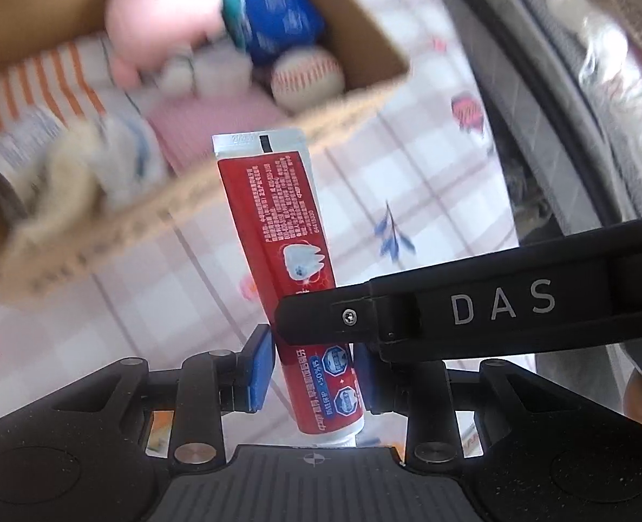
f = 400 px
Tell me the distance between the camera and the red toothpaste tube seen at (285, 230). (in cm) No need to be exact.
15 centimetres.
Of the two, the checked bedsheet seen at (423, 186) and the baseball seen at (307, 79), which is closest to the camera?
The baseball.
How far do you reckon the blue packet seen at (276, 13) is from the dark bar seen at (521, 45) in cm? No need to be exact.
50 centimetres.
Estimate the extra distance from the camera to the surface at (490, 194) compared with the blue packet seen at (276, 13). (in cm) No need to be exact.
12 centimetres.
